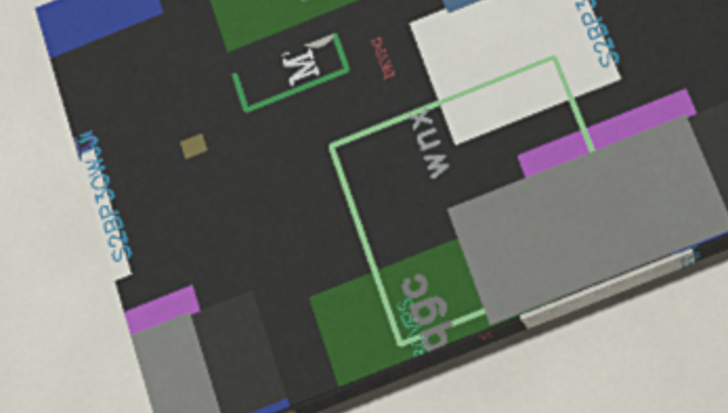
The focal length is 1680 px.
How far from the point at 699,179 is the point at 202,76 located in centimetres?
14.4

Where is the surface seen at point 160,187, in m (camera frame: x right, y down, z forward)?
(-0.057, -0.005, 0.476)

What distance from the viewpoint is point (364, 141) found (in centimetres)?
46.6

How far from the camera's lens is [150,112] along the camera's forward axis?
1.585 feet

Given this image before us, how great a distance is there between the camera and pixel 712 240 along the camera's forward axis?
0.438 m

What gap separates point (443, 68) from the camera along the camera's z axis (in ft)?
1.530

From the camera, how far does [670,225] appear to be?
17.33 inches

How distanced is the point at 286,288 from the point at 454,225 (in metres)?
0.049

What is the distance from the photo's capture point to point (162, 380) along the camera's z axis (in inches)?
18.16

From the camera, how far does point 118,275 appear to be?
472 mm

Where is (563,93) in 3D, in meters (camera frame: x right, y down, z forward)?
(0.055, -0.031, 0.457)

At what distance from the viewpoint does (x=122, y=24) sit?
0.493 metres
